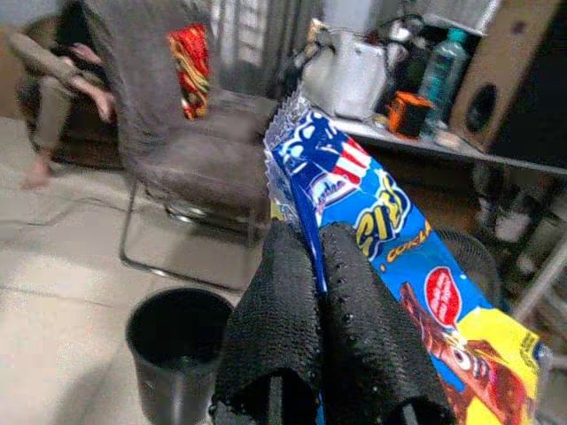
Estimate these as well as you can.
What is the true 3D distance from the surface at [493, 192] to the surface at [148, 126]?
109.6 centimetres.
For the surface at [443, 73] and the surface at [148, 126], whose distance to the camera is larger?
The surface at [148, 126].
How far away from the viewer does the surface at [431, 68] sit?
82.4 centimetres.
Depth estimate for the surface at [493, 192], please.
103.8 centimetres.
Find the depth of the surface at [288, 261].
7.1 centimetres.
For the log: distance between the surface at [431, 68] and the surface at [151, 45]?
90.8 centimetres.
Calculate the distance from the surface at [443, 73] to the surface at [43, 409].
126.0 centimetres.
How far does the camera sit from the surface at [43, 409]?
89.0 centimetres.
